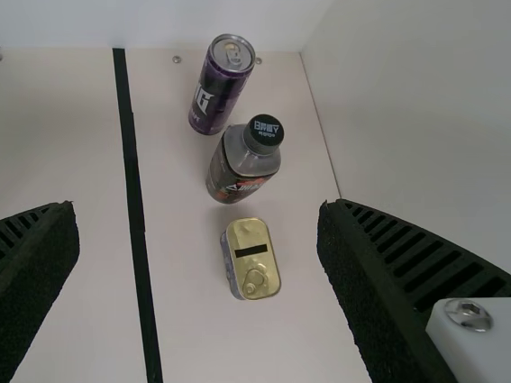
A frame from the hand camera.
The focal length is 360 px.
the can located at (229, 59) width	5.3cm
